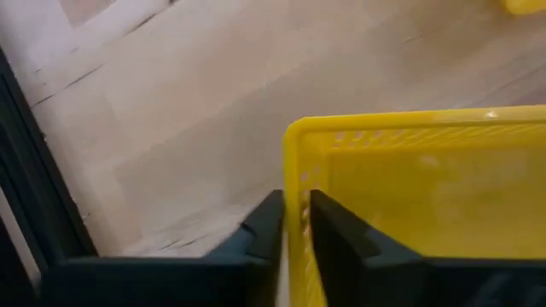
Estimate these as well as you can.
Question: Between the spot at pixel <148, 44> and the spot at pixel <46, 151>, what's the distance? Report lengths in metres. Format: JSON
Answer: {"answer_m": 0.096}

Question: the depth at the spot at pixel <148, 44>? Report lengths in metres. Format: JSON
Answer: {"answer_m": 0.167}

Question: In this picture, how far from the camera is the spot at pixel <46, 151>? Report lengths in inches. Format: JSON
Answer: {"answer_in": 6.9}

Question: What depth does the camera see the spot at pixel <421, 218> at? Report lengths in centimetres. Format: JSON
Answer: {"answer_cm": 14.3}

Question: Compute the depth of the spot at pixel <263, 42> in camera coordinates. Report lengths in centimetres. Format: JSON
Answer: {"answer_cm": 15.6}

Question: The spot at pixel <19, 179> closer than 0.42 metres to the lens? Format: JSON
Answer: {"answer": true}

